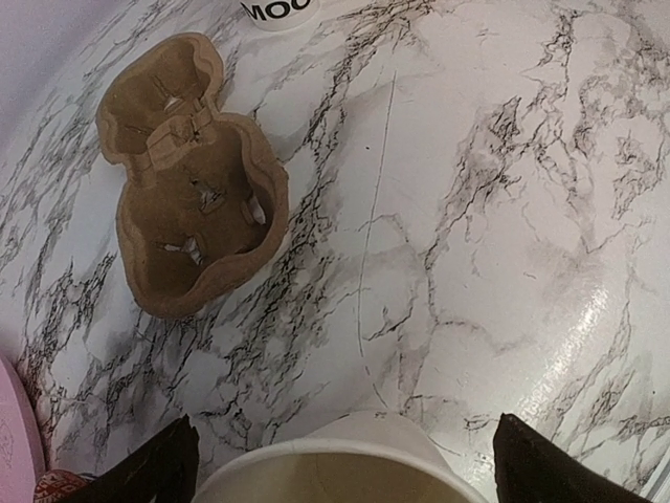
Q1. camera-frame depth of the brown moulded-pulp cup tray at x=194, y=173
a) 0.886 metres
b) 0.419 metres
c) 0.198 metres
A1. c

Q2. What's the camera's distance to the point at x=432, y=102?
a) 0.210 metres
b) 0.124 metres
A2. a

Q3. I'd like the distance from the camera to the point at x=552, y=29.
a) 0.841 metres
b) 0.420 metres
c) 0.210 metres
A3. c

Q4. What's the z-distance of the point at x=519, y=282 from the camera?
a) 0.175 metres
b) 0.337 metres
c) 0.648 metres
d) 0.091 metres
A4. a

